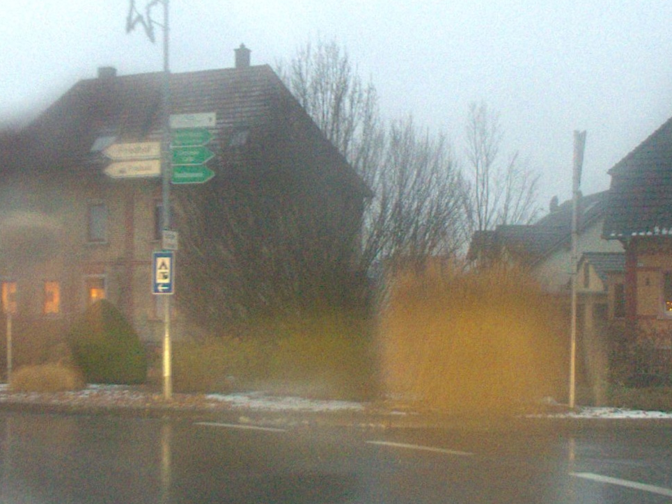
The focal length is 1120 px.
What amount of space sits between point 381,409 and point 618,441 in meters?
3.21

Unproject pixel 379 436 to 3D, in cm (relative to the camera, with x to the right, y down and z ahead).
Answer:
(59, 239, 1527)

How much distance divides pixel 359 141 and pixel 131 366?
22.3ft

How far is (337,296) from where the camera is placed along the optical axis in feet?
77.5

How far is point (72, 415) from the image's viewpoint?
54.8ft

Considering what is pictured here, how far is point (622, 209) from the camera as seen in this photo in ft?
127

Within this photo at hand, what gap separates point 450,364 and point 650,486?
6.33 metres

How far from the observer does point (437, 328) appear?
16226mm

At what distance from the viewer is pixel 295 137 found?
23.8m

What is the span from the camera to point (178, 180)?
17584 millimetres

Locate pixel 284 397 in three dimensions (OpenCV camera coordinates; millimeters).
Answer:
(-797, 2149, 17394)

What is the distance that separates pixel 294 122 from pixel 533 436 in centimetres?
1071

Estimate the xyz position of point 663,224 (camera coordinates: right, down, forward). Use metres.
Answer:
(10.58, -0.83, 37.53)

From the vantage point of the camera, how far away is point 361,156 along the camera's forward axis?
23.2 meters

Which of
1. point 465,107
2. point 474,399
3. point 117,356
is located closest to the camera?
point 474,399

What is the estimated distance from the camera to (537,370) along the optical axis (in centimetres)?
1682

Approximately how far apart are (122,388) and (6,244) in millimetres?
3650

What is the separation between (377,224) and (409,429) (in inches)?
316

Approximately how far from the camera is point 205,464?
19.4 meters

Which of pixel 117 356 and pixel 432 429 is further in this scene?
pixel 117 356

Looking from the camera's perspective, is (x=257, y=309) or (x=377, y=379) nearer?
(x=377, y=379)

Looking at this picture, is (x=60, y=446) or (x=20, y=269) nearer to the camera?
(x=60, y=446)

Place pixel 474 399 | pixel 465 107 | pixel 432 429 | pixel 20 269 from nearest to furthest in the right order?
pixel 432 429 → pixel 474 399 → pixel 20 269 → pixel 465 107
